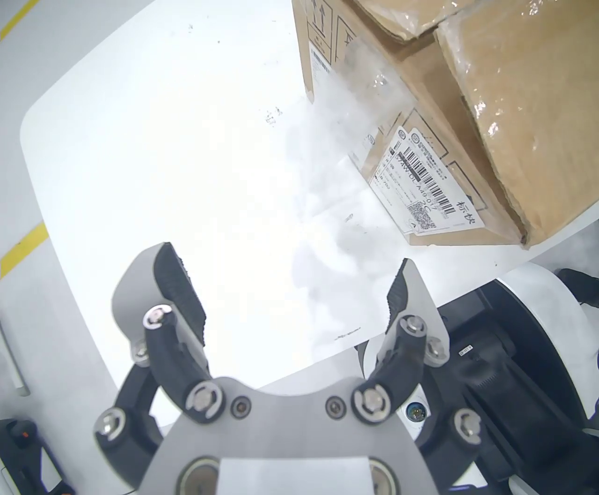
(1) Distance of the point at 67,309 from the lens?
Solution: 1065 mm.
(2) Distance of the point at 296,175 from the lens?
Solution: 290 mm.
(3) Distance of the point at 172,436 from the lens?
Solution: 51 mm.
